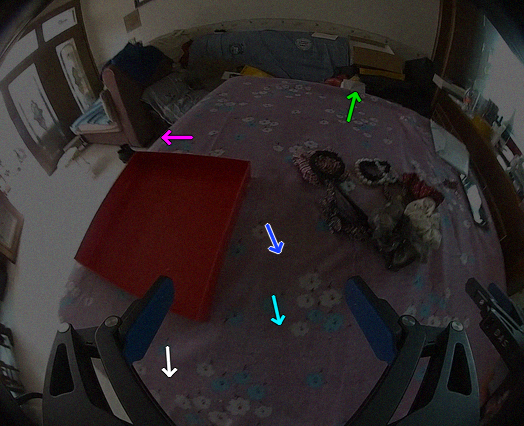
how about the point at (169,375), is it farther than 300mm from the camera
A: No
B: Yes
A: No
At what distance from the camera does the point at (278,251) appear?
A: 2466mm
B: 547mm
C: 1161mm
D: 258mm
D: 258mm
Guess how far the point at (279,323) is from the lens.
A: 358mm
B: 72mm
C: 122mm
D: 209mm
D: 209mm
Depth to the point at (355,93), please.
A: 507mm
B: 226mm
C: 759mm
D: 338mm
A: 507mm
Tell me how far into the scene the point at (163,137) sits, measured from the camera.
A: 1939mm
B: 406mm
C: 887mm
B: 406mm
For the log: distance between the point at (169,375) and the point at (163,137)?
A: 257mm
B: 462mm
B: 462mm
